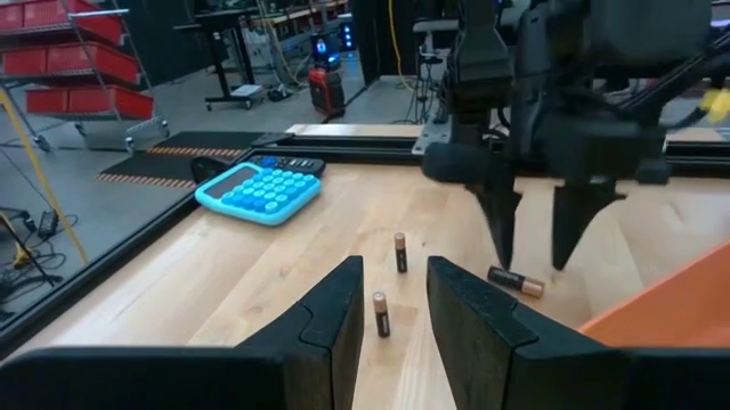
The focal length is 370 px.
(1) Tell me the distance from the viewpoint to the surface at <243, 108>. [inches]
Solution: 163.8 inches
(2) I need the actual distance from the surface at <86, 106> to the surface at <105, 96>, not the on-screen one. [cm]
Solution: 23.8 centimeters
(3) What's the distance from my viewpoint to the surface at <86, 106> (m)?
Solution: 3.248 meters
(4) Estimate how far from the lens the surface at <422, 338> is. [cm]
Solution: 30.1 centimeters
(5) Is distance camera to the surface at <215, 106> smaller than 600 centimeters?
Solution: Yes
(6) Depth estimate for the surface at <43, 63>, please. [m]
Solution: 3.156 meters
